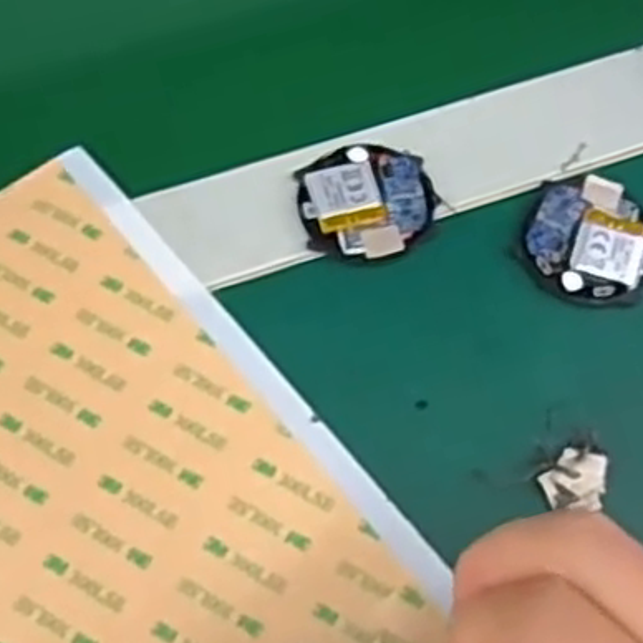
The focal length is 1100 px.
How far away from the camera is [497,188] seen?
14.25 inches

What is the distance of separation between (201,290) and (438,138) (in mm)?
96

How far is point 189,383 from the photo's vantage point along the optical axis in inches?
13.11

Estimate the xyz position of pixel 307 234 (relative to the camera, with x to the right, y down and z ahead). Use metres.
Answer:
(-0.004, -0.028, 0.352)

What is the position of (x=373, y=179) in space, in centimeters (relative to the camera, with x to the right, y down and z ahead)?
(1.7, -4.6, 35.7)

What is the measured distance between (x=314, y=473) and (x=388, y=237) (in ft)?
0.26

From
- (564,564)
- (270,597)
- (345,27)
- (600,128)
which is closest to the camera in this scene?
(564,564)

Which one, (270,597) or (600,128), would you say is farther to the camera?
(600,128)

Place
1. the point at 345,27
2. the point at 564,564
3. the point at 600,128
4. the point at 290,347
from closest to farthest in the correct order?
the point at 564,564
the point at 290,347
the point at 600,128
the point at 345,27

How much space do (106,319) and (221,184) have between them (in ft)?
0.19

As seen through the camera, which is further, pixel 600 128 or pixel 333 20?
pixel 333 20

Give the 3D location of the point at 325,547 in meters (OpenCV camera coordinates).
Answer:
(0.001, 0.063, 0.314)

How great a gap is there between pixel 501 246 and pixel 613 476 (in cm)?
7.9

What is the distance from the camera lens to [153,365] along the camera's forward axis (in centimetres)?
33.6

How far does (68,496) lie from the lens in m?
0.32

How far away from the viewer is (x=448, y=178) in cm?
36.2

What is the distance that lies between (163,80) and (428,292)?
38.9cm

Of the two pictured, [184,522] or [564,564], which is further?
[184,522]

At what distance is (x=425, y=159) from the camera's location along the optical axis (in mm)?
365

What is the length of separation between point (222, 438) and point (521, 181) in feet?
0.43

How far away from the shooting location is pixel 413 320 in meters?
0.34

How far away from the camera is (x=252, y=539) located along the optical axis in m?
0.32

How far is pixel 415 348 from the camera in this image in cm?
33.7
